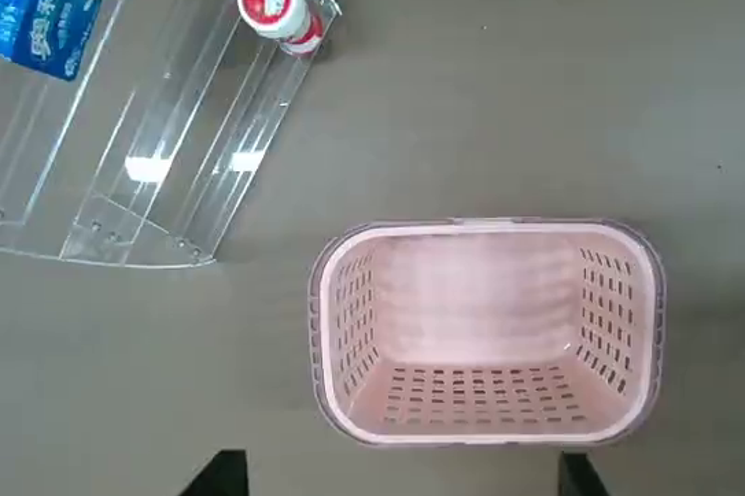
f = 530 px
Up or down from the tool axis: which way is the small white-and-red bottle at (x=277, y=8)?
Shift up.
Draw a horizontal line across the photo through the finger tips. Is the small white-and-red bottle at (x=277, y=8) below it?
No.
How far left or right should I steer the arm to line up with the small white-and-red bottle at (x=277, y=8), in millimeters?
135mm left, roughly.
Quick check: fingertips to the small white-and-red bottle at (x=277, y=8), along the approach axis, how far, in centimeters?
I'd say 34.0cm.
